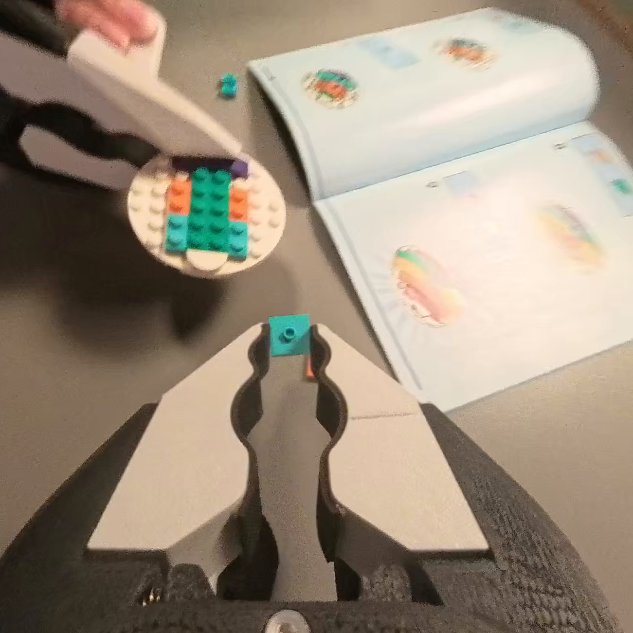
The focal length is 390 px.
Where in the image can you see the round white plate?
[267,213]

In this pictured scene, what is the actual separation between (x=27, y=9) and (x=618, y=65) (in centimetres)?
32.7

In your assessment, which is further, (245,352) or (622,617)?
(622,617)

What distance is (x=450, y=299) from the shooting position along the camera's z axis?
0.197 metres

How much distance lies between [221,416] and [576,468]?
157 mm

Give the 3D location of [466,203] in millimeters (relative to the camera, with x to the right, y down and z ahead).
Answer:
(78, -57, 223)

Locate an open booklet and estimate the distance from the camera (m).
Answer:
[506, 220], 0.220 m

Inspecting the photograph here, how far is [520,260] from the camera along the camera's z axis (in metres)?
0.210

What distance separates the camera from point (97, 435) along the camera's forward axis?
6.17 inches

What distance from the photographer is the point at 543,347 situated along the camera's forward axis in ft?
0.620

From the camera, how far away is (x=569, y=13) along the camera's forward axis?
12.12 inches

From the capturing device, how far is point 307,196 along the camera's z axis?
0.733ft

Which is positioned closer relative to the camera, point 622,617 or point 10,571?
point 10,571

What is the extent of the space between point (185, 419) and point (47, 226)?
0.175 m

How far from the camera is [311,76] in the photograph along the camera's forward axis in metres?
0.246

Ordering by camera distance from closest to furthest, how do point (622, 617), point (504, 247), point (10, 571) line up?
1. point (10, 571)
2. point (622, 617)
3. point (504, 247)

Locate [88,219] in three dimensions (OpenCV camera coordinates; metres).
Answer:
(-0.121, -0.050, 0.207)

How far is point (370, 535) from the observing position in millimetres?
63

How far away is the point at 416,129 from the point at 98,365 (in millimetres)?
201
